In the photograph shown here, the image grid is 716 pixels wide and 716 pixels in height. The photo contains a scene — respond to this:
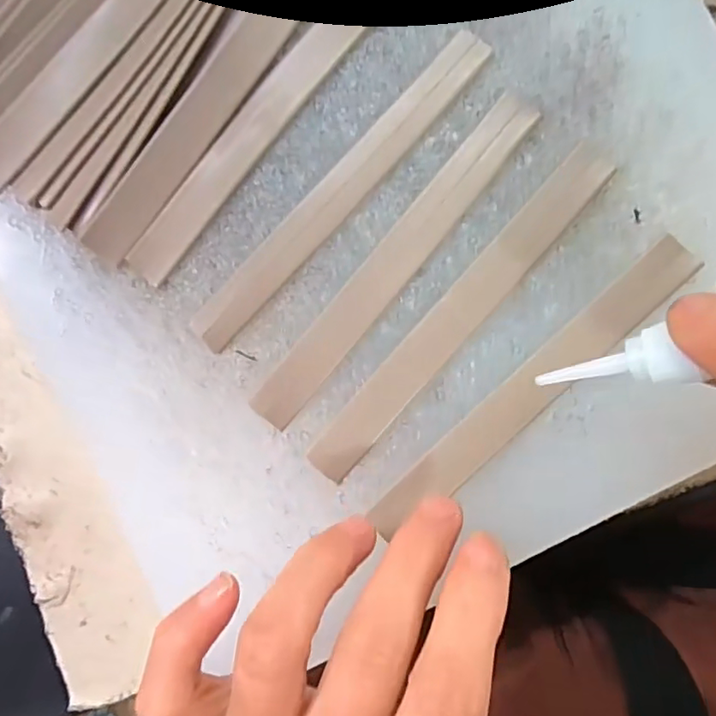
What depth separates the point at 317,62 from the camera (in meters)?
0.189

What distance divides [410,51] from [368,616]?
17.7 cm

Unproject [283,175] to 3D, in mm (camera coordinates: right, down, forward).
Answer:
(-25, -63, 191)

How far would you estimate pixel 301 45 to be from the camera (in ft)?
0.621

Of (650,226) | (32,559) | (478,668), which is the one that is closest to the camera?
(478,668)

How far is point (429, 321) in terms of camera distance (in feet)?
0.603

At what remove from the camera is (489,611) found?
0.136 meters

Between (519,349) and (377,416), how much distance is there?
0.052 meters

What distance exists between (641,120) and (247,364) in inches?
6.08

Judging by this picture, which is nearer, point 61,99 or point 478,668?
point 478,668

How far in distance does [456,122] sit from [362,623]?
0.514ft

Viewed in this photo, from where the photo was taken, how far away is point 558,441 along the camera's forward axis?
0.182 meters

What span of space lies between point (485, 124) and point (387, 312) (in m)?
0.071

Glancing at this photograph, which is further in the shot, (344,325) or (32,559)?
(32,559)

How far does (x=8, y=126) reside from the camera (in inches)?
7.30

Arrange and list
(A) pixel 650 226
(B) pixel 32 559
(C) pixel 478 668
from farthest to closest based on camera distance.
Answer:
(B) pixel 32 559 > (A) pixel 650 226 > (C) pixel 478 668

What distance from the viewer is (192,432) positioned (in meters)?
0.191

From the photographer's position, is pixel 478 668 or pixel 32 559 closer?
pixel 478 668

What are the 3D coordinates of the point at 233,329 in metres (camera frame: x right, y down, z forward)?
(-0.042, -0.010, 0.189)

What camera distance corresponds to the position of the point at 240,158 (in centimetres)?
18.9

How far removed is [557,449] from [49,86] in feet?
0.683

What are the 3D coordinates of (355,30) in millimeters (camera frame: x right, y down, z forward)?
(-1, -112, 190)

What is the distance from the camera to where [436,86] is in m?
0.186
